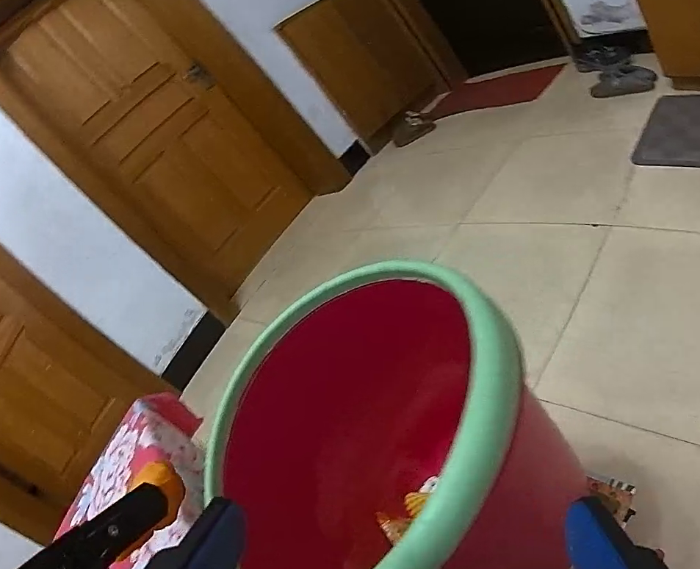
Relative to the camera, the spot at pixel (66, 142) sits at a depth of 1.567 m.
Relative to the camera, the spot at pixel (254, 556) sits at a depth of 0.266 m.
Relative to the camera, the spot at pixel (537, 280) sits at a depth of 0.984 m.
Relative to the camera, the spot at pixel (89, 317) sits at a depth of 1.612 m.
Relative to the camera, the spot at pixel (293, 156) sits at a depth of 2.292 m.
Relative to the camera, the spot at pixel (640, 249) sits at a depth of 0.843 m.
